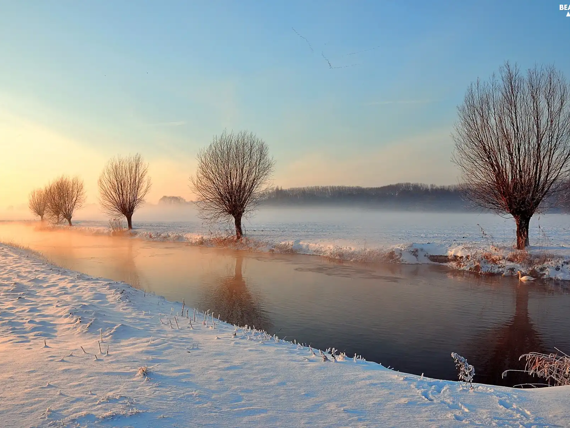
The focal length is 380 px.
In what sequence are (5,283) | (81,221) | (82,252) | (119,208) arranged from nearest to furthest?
(5,283)
(82,252)
(119,208)
(81,221)

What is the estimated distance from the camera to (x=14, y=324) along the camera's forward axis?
21.3 ft

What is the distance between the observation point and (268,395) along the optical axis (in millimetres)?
4019

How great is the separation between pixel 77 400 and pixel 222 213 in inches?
1035

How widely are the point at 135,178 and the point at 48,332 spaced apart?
38.0 m

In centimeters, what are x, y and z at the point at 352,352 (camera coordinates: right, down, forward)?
(135, 279, 769)

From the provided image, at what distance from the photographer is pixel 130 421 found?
316 cm

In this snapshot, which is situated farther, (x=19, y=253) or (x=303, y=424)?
(x=19, y=253)

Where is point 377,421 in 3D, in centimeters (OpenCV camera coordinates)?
(84, 190, 350)

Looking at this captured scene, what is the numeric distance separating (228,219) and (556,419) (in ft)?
93.5

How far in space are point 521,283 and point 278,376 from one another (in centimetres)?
1433

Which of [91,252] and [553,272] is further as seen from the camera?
[91,252]

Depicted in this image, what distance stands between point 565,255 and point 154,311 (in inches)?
702

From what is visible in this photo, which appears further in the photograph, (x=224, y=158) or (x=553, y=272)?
(x=224, y=158)

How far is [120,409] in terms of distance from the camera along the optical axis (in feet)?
11.0

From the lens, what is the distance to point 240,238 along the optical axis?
28366 mm

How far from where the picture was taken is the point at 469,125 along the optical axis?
21147 millimetres

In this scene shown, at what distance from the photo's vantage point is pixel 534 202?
1946 centimetres

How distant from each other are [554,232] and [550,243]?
10867mm

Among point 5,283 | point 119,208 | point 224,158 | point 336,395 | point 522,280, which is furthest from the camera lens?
point 119,208

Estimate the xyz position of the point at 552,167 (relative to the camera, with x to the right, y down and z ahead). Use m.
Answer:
(13.12, -2.29, 19.17)

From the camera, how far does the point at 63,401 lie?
136 inches

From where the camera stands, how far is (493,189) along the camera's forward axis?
20.3m
